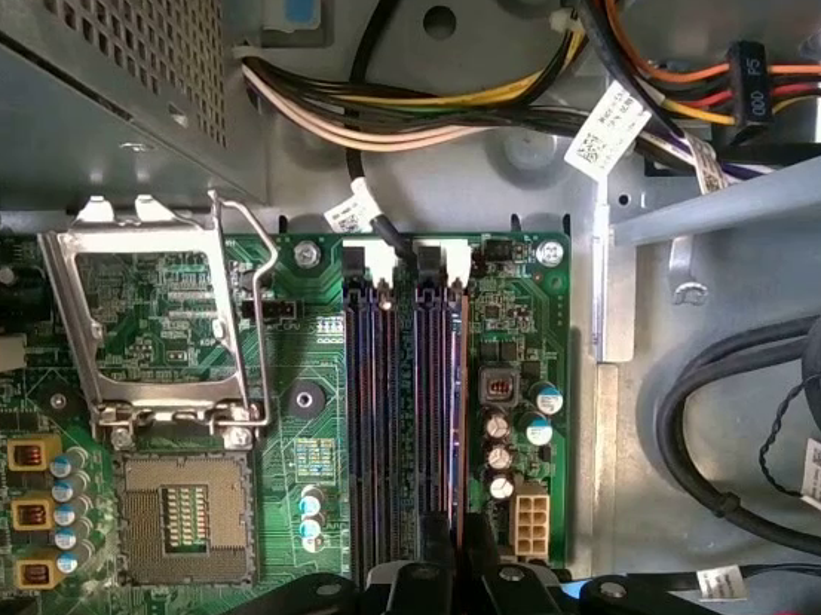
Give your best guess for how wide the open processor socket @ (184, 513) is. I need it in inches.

My estimate is 1.6 in.

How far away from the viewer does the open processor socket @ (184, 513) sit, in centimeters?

Close to 18.0 cm.

